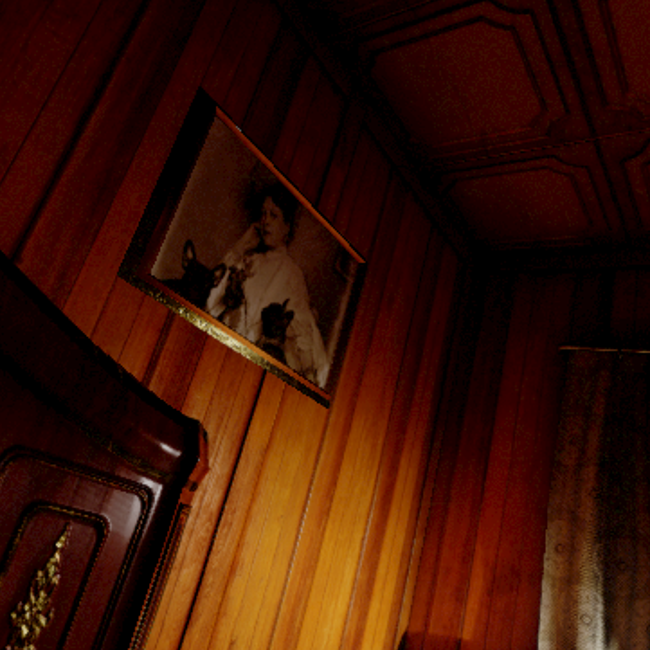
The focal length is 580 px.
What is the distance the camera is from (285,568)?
80.3 inches

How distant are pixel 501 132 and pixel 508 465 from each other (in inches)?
59.8

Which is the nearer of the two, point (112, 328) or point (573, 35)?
point (112, 328)

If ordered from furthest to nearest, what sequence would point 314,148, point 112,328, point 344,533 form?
point 344,533, point 314,148, point 112,328

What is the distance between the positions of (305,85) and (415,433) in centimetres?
165

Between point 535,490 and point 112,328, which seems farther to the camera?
point 535,490

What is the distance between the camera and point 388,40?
6.96 ft

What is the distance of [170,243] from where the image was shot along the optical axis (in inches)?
61.5

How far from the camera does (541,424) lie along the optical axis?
2.86 metres

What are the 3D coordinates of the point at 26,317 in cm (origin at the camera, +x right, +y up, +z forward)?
(-40, 1, 72)

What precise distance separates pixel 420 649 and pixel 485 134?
2.27 meters

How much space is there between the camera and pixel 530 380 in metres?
2.98

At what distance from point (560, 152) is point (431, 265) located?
78cm

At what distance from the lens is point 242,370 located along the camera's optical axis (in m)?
1.84

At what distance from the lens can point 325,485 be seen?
2.23 meters

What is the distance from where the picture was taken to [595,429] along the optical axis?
263 centimetres

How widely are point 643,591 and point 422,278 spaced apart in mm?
1504

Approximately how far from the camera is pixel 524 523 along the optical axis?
2.72m

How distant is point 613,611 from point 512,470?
65 centimetres

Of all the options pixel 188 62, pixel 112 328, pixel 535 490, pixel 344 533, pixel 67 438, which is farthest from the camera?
pixel 535 490

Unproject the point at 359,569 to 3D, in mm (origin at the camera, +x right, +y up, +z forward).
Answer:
(123, -984, 2437)

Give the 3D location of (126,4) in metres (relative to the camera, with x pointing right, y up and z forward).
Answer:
(-0.53, 0.85, 1.43)

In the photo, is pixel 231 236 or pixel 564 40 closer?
pixel 231 236
